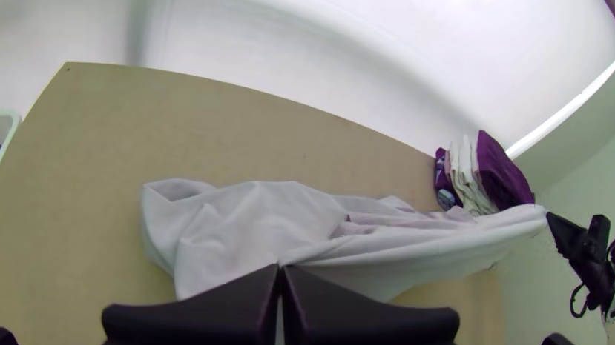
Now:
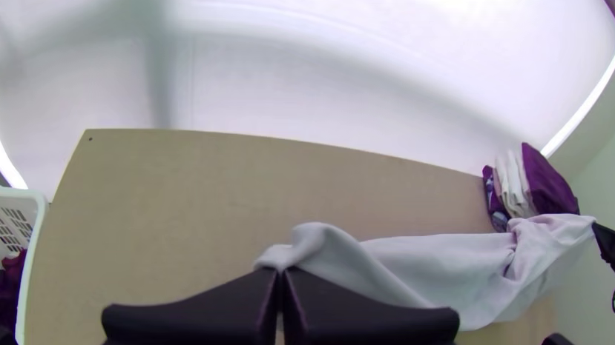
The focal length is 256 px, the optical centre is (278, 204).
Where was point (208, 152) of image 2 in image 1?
[166, 84]
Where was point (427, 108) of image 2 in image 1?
[382, 79]
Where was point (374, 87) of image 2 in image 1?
[329, 50]
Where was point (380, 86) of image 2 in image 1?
[335, 50]
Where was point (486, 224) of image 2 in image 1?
[430, 198]
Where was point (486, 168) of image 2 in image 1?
[439, 150]
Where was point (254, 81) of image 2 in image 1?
[219, 31]
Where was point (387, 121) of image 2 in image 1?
[340, 85]
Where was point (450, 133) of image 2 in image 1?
[405, 109]
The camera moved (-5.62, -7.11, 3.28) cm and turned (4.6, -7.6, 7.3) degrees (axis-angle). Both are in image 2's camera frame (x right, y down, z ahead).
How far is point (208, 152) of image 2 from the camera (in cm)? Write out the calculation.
Match in image 1: (166, 84)
Lens distortion: too large to triangulate
Depth by eye ≈ 38.0 cm
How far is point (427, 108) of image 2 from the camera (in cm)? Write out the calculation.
Match in image 1: (382, 79)
Lens distortion: too large to triangulate
Depth by eye ≈ 46.2 cm
